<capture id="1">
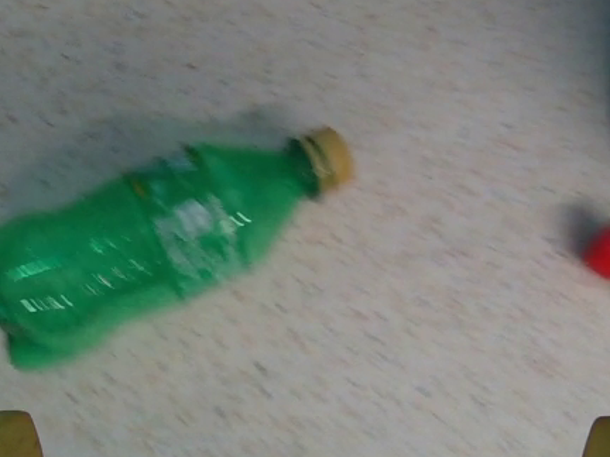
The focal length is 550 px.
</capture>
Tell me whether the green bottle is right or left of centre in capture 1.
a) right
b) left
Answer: b
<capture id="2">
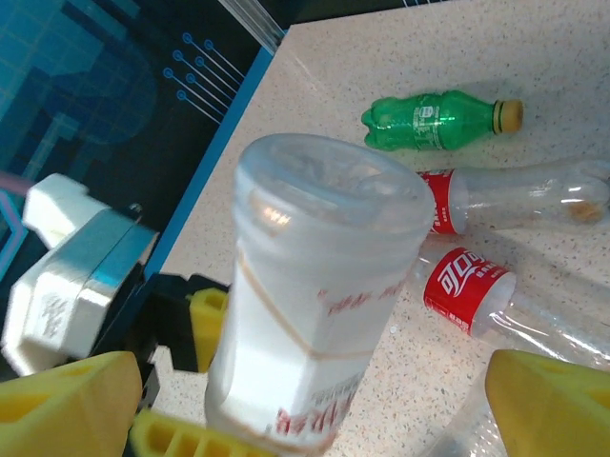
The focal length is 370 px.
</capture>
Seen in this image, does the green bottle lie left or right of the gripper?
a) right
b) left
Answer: a
